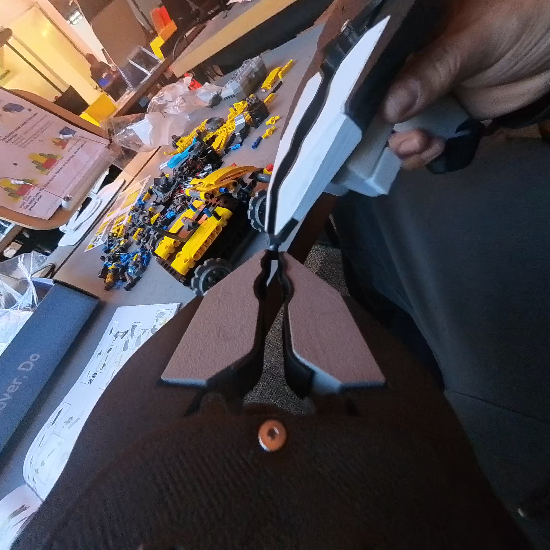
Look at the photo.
How big is the depth gap between the vehicle at (193, 235) and the spot at (384, 546), in cm? Round it. Tell me briefly. Answer: Just about 18 centimeters.
Which one is closer to the lens, the spot at (426, 364) or the spot at (300, 379), in this image? Tell me briefly. Answer: The spot at (300, 379) sits closer.
Estimate how far from the lens the spot at (475, 5) is. Give it in cm. Round it. Tell me briefly. Answer: Approximately 11 centimeters.
Work out how far the spot at (111, 343) is from the camera's viewpoint. Give it in cm. Round it. Tell me briefly. Answer: Looks like 27 centimeters.
